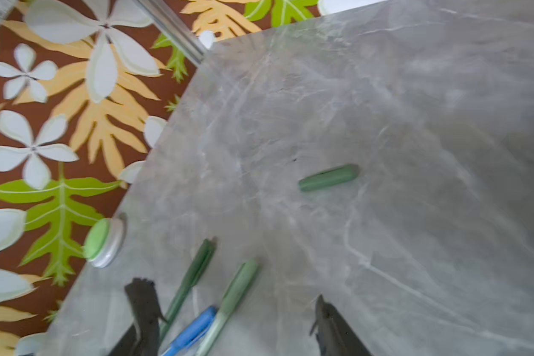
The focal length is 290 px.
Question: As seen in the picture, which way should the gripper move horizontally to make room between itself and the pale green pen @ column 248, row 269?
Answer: left

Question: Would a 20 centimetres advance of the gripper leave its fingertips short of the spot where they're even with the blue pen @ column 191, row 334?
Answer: no

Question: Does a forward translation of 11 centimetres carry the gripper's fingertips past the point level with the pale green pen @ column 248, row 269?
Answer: no

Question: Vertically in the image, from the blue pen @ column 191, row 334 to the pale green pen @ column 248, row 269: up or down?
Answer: up

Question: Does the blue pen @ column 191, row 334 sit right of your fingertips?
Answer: no

